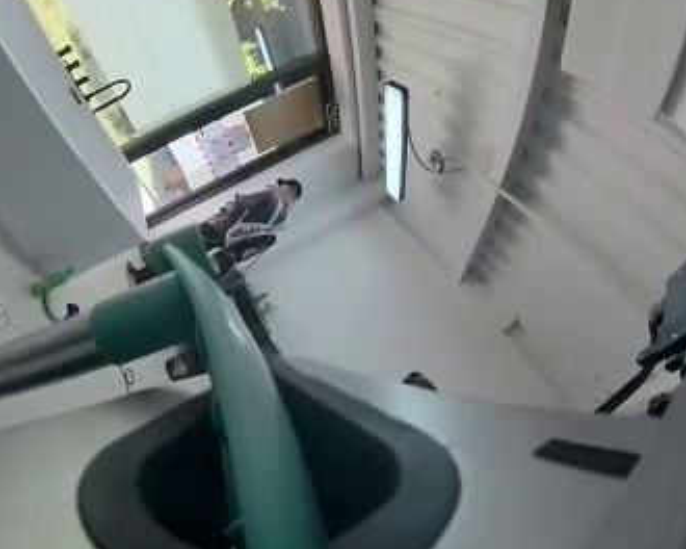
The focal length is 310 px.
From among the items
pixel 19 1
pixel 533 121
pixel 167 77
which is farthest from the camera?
pixel 167 77

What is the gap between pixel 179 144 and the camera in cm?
416.7

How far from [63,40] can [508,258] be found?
680.3cm

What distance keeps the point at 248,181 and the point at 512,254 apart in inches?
175.77

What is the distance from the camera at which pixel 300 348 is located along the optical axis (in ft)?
17.171

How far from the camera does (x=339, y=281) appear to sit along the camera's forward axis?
574.5 centimetres

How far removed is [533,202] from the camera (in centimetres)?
365.0

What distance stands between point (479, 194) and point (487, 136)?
0.868 metres

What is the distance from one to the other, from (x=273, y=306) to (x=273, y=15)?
477.9 centimetres

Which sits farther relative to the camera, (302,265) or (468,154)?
(302,265)

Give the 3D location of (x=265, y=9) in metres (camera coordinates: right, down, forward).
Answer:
(-0.968, -3.750, 3.368)

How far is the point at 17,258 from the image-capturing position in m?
1.617

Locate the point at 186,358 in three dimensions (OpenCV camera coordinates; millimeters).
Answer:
(-2171, 1293, 4197)

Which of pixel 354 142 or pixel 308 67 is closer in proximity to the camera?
pixel 308 67

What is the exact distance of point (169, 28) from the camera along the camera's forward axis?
284.1 centimetres

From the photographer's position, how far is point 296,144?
5470mm

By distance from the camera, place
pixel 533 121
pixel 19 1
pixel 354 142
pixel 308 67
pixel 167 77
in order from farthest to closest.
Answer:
1. pixel 354 142
2. pixel 308 67
3. pixel 167 77
4. pixel 533 121
5. pixel 19 1

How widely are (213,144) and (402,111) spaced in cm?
305.9

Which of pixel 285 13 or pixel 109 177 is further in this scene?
pixel 285 13

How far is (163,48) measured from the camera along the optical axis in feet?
9.837

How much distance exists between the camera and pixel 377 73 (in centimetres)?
453.5

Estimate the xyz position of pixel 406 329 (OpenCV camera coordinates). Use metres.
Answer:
(1.047, 0.916, 5.392)

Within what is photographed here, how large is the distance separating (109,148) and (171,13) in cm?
230.2
